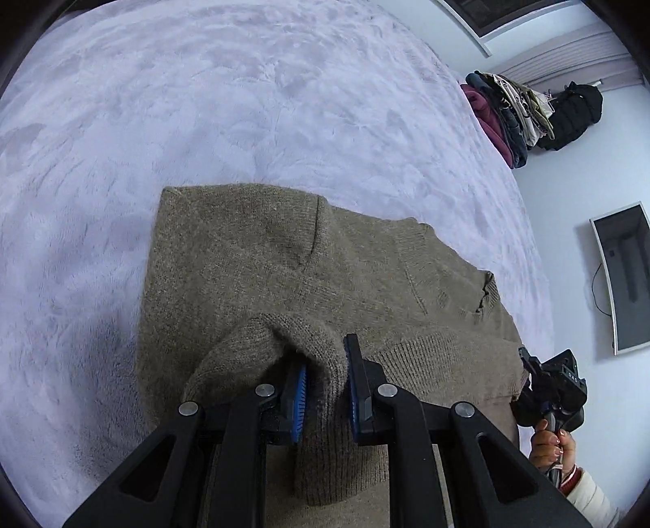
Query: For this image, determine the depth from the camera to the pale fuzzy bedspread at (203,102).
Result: 119 mm
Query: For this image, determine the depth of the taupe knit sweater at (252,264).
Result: 118 mm
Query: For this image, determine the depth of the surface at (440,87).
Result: 407 mm
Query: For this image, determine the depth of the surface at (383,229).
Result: 179 mm
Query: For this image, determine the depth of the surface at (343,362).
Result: 91 mm
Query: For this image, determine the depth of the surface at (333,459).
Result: 80 mm
